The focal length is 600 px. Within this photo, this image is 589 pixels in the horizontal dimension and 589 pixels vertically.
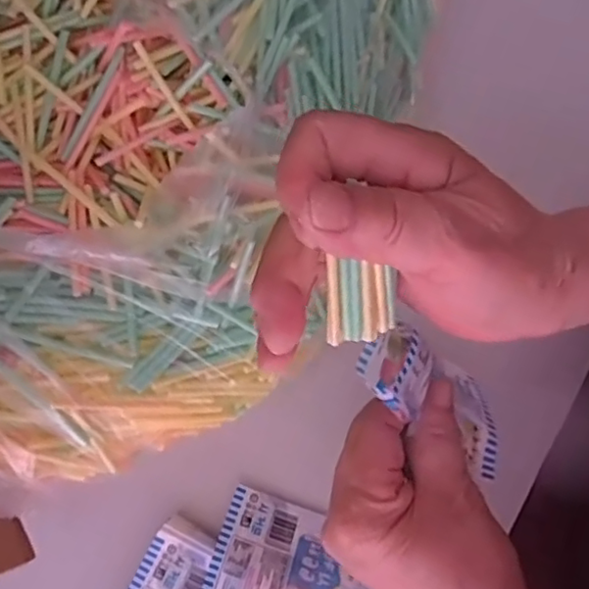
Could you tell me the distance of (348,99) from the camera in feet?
1.02

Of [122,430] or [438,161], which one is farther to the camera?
[122,430]

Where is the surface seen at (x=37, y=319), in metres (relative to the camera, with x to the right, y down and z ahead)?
(-0.116, 0.011, 0.269)

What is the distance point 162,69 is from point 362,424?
0.19 metres

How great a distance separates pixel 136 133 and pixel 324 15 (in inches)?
4.45

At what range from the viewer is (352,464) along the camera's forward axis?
10.14 inches

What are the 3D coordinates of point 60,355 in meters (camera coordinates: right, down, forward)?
(-0.107, 0.028, 0.272)

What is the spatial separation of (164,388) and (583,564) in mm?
223

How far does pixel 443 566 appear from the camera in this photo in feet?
0.78

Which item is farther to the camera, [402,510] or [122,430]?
[122,430]

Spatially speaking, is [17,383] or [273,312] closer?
[273,312]

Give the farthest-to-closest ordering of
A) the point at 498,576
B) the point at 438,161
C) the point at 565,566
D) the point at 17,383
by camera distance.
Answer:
1. the point at 565,566
2. the point at 17,383
3. the point at 498,576
4. the point at 438,161

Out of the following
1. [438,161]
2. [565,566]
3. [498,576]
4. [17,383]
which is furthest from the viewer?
[565,566]

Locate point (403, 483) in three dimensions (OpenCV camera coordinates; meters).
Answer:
(0.045, 0.079, 0.251)

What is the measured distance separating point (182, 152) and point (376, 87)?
4.34 inches

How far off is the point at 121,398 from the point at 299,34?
7.74 inches

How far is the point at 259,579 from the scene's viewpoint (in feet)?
1.09

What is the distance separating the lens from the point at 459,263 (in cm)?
19.6

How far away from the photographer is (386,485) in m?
0.25

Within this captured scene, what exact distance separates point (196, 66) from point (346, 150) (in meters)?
0.12

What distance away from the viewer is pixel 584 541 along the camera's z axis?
30.3cm

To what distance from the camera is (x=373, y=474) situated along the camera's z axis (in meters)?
0.25

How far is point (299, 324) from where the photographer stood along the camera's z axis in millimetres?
213
